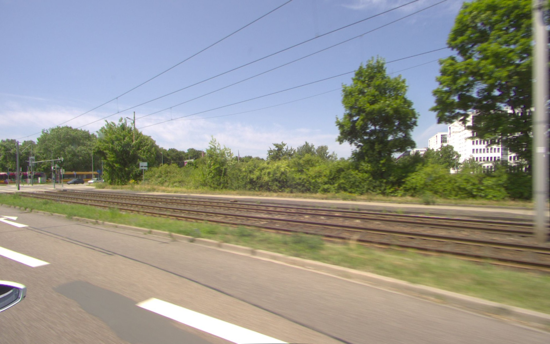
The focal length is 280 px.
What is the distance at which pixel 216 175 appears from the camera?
2976 centimetres

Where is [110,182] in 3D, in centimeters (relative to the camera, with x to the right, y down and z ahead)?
(-2764, 79, 4705)

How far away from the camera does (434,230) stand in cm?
877

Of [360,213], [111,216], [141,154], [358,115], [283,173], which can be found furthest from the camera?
[141,154]

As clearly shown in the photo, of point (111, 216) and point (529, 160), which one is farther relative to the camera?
point (529, 160)

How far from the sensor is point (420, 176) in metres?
17.9

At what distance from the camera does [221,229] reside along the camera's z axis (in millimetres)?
7850

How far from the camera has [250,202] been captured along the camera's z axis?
17.6 meters

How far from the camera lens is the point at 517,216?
36.5 feet

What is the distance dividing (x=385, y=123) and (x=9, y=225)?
1966 cm

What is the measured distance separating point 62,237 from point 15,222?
4693 mm

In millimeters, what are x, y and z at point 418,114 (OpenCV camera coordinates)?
(9899, -4164, 19399)

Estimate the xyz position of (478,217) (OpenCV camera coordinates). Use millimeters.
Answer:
(7522, 1442, 10414)

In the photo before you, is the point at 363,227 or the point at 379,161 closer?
the point at 363,227

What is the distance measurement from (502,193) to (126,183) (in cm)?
4634

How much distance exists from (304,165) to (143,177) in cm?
2768

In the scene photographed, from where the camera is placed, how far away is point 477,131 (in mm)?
18123

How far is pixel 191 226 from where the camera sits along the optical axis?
27.6ft

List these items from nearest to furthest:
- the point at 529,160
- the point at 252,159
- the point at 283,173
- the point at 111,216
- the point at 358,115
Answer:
the point at 111,216, the point at 529,160, the point at 358,115, the point at 283,173, the point at 252,159

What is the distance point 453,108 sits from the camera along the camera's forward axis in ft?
54.4

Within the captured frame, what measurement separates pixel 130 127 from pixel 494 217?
4800 centimetres

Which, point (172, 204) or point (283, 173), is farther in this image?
point (283, 173)

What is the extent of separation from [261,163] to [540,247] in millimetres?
22471
